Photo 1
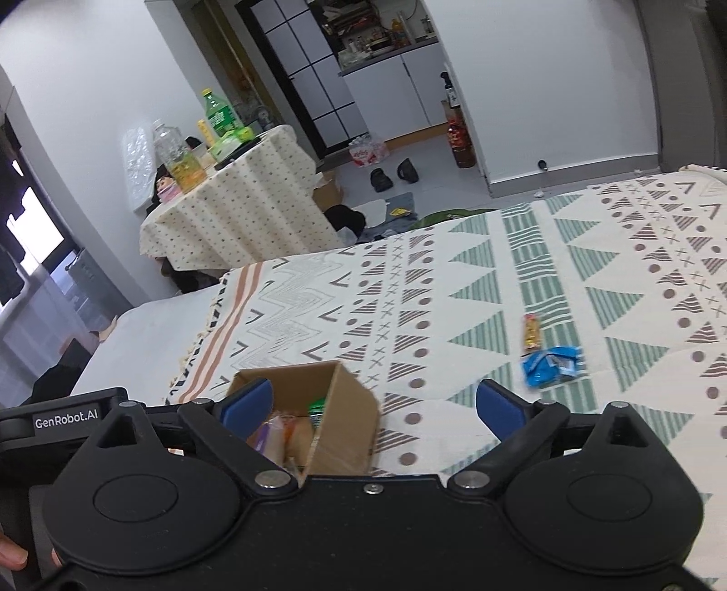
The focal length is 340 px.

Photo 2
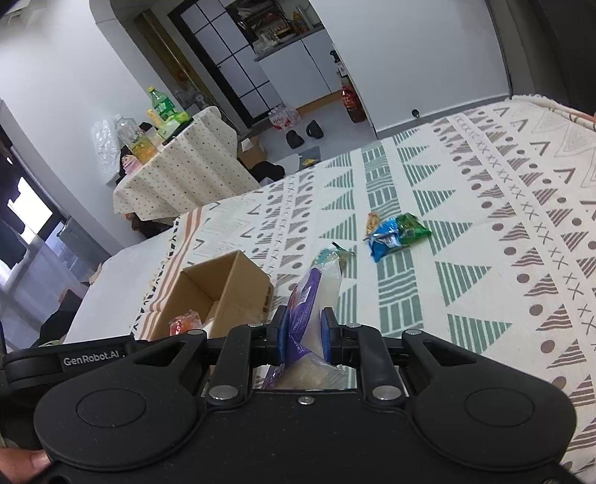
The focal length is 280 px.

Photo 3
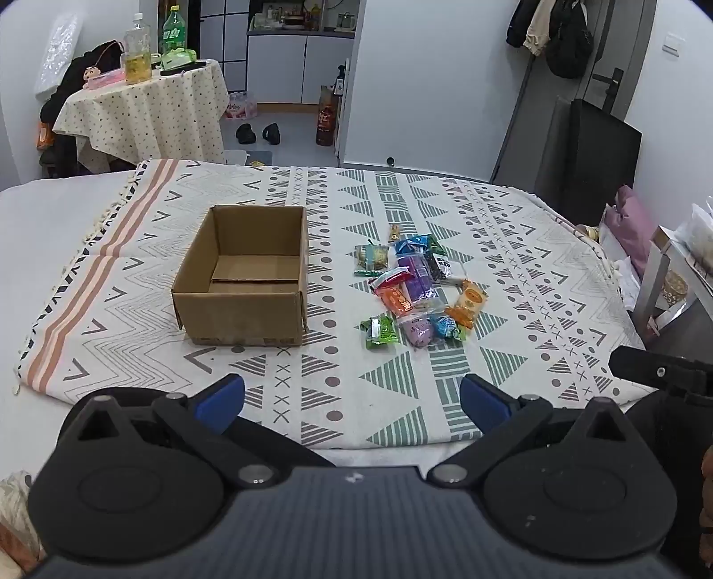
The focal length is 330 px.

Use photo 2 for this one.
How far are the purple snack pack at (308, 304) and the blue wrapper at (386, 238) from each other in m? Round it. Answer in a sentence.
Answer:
The distance is about 0.3 m.
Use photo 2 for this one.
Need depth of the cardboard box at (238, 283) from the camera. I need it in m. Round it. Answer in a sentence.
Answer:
Its depth is about 0.4 m.
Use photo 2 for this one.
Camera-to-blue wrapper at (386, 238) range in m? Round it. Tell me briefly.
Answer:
0.4 m from the camera.
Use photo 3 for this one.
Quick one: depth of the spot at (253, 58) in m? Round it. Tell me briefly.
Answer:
2.1 m.
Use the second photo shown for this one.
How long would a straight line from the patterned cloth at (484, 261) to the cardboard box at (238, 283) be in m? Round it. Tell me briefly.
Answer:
Approximately 0.3 m.
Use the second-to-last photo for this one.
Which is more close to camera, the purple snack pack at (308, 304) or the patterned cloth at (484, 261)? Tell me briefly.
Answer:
The purple snack pack, I think.
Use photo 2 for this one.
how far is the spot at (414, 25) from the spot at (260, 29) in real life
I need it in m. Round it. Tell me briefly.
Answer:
Looks like 2.1 m.
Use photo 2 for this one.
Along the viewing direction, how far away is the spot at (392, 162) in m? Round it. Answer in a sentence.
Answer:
I'd estimate 0.5 m.
